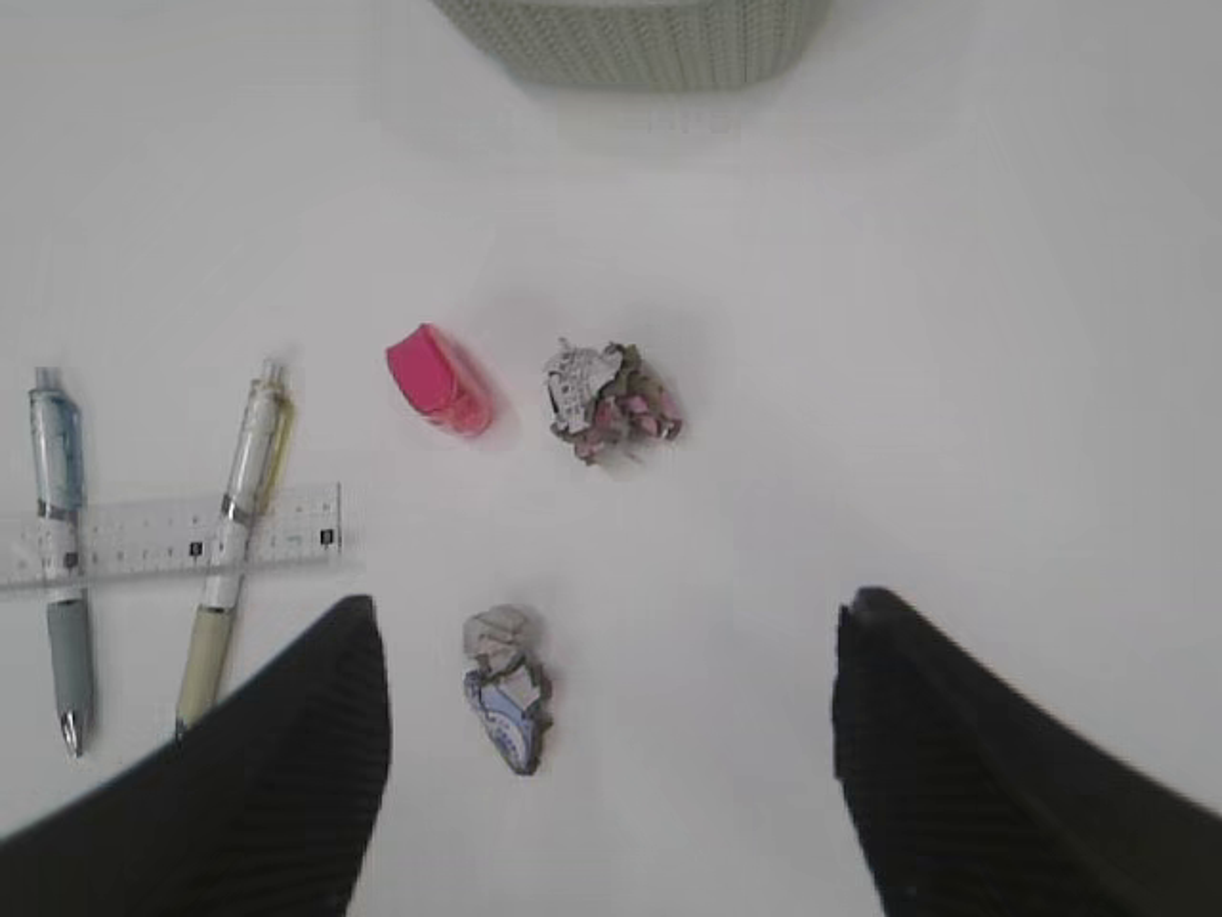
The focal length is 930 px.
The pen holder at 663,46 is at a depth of 29.8 centimetres.
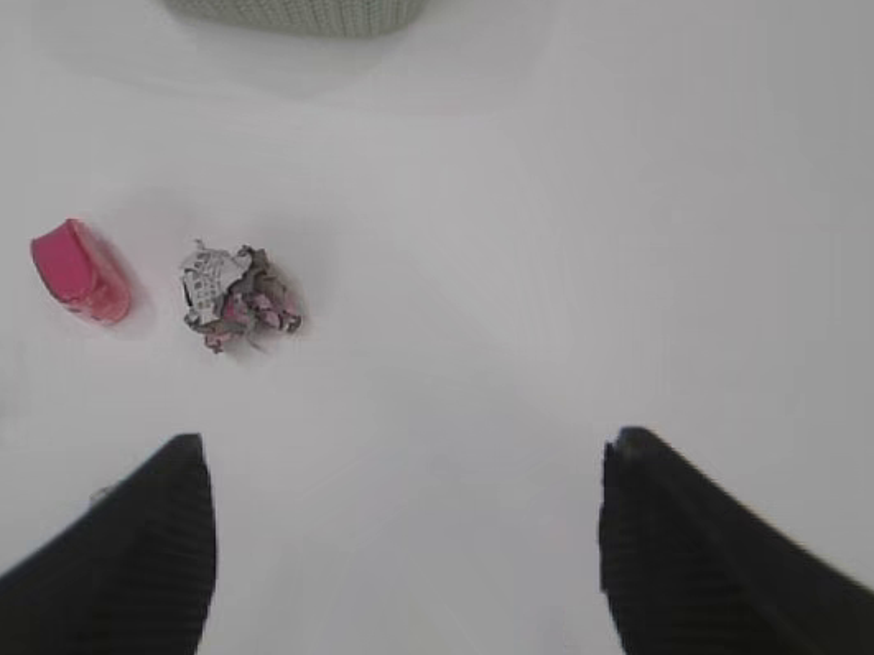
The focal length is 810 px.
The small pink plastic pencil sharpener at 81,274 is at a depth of 29.2 centimetres.
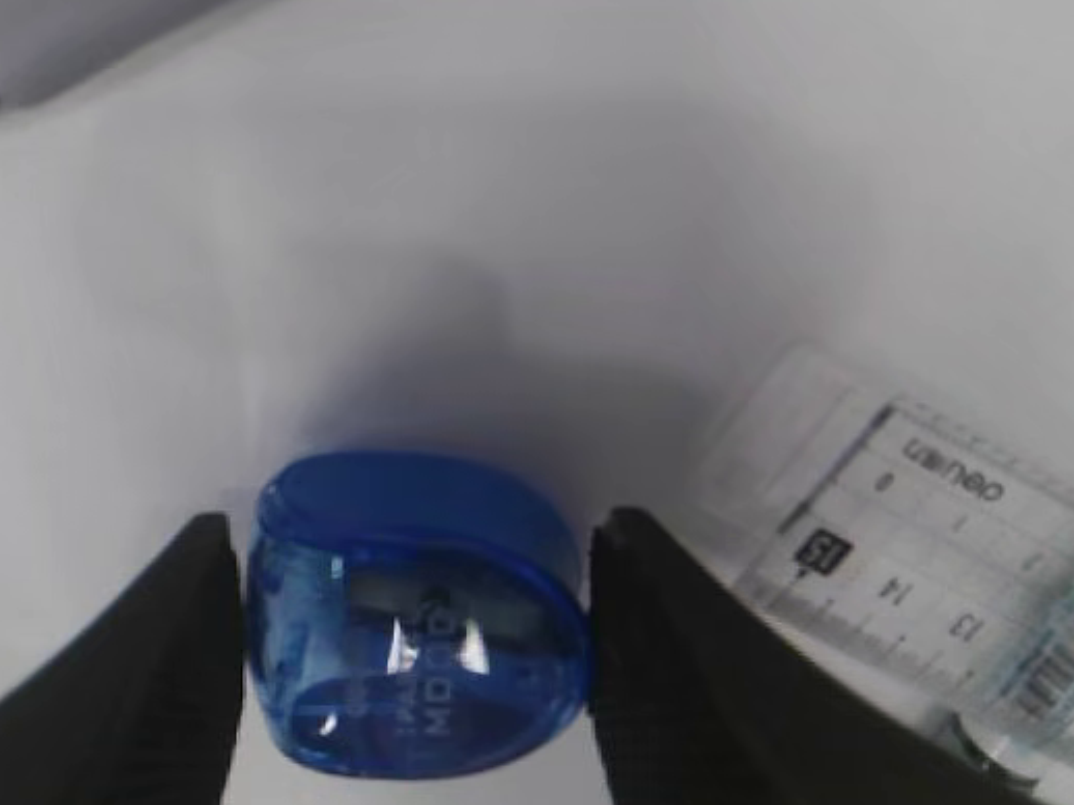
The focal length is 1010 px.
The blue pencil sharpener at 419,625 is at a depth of 10.9 centimetres.
